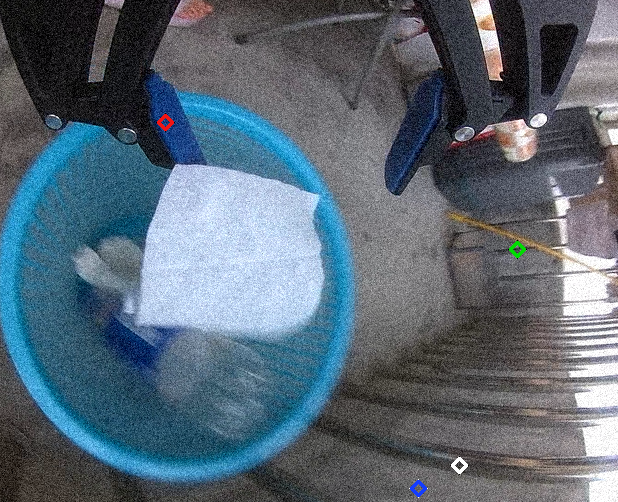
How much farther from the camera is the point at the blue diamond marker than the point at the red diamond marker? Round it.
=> 18 centimetres
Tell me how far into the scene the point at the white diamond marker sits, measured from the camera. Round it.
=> 21 centimetres
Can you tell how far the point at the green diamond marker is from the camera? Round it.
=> 124 centimetres
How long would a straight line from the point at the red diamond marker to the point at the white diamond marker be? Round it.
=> 37 centimetres
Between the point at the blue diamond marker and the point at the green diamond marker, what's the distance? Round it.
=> 144 centimetres
